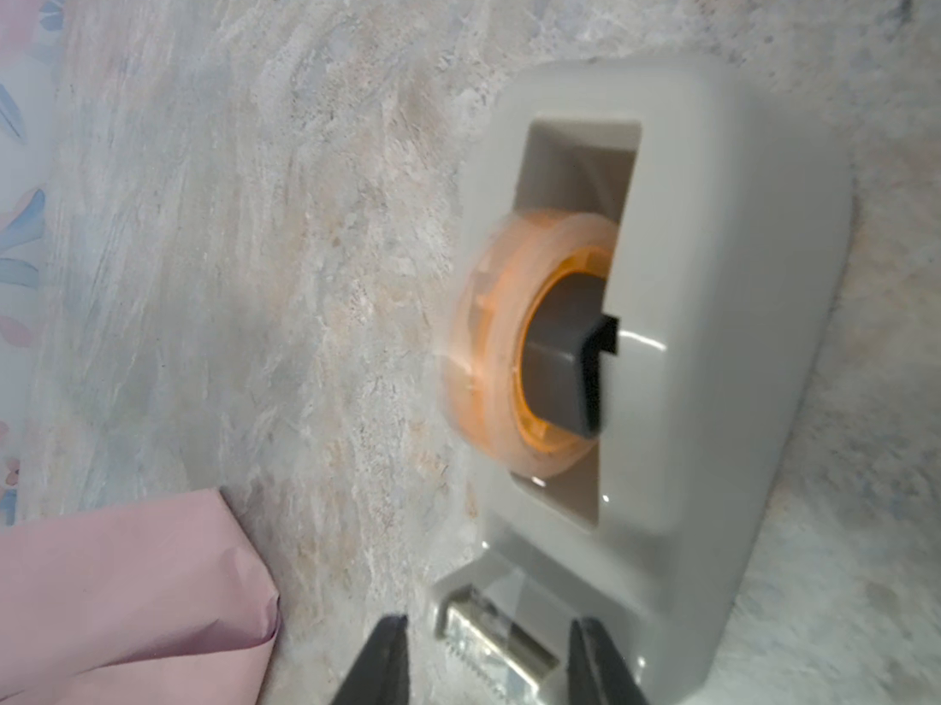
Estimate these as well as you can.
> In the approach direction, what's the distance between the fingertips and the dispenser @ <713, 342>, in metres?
0.013 metres
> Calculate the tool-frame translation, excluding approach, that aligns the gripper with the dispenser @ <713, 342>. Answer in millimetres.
right by 35 millimetres, up by 46 millimetres
